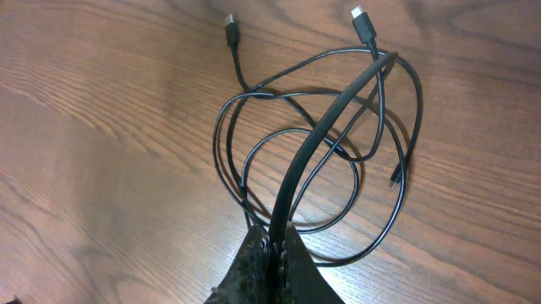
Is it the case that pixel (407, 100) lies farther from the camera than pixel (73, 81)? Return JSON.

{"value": false}

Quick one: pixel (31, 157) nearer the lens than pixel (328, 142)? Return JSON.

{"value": false}

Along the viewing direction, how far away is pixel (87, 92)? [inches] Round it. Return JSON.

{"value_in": 19}

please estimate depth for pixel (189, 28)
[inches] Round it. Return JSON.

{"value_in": 16}

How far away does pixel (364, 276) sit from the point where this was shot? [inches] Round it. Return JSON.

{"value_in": 11}

